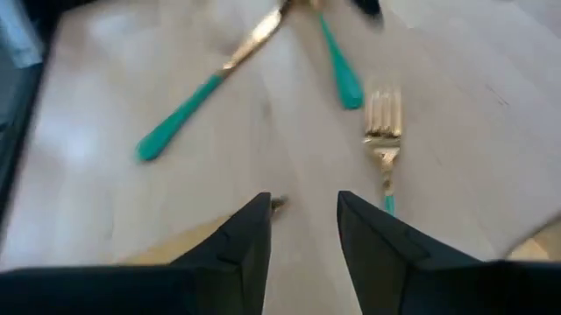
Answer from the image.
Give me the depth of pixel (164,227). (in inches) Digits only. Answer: 7.9
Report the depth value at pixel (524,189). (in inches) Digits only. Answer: 6.8
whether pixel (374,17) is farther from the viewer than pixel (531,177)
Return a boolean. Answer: True
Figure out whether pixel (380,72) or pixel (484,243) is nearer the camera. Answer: pixel (484,243)
